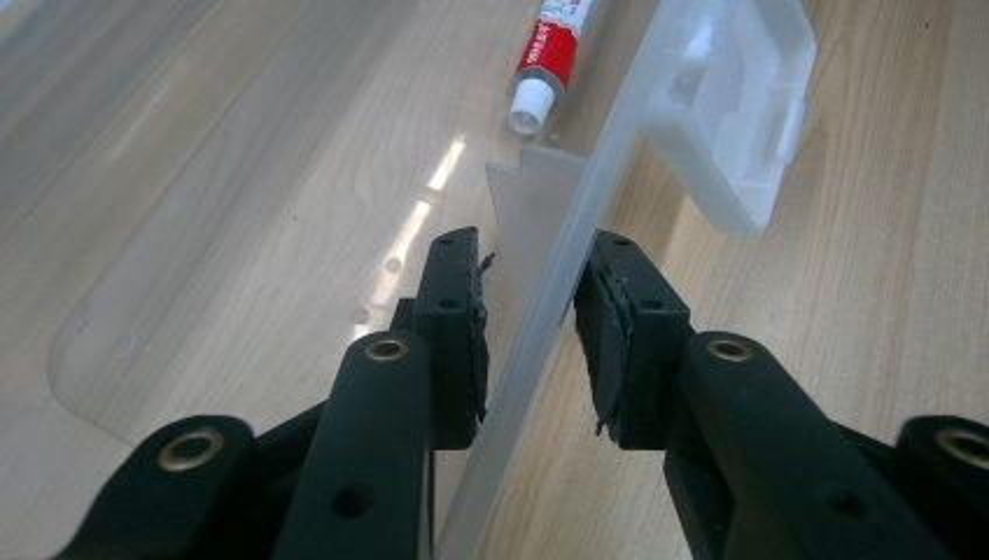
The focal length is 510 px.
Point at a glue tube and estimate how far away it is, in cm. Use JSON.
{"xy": [544, 71], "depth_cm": 19.0}
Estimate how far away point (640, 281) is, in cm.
8.7
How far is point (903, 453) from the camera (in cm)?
6.0
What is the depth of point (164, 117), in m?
0.227
